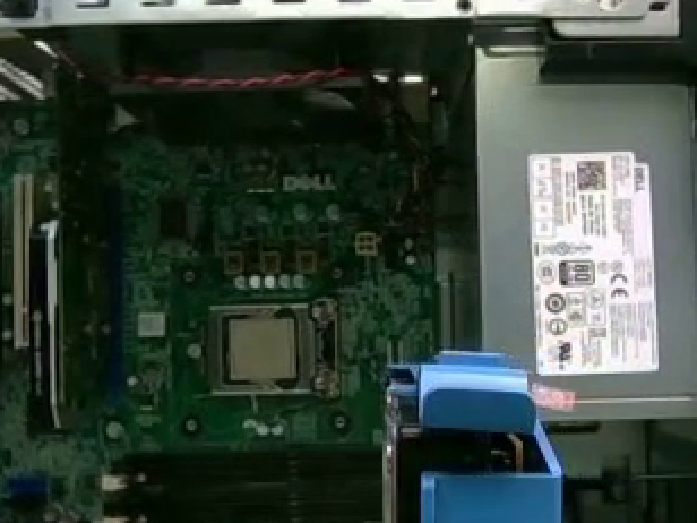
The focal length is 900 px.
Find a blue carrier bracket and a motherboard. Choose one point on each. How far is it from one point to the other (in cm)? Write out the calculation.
Blue carrier bracket: at (487, 517), depth ≈ 12.3 cm
Motherboard: at (198, 277), depth ≈ 45.2 cm
Gap in the image plane ≈ 12.3 cm
Depth gap = 45.2 − 12.3 = 32.9 cm
Straight-line distance = √(gap in the image plane² + depth gap²) = √(12.3² + 32.9²) = 35.1 cm
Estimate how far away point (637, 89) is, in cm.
31.6
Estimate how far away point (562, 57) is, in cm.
30.9
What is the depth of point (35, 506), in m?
0.442
